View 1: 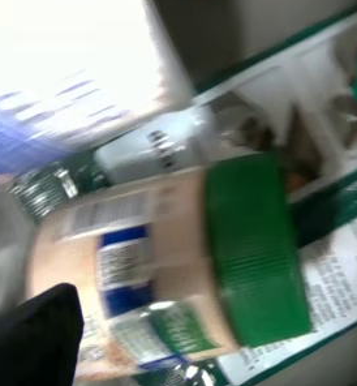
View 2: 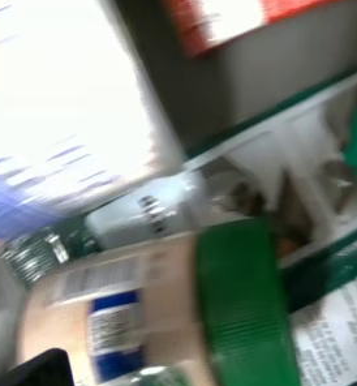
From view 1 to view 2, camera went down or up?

up

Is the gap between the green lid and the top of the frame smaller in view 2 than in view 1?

no

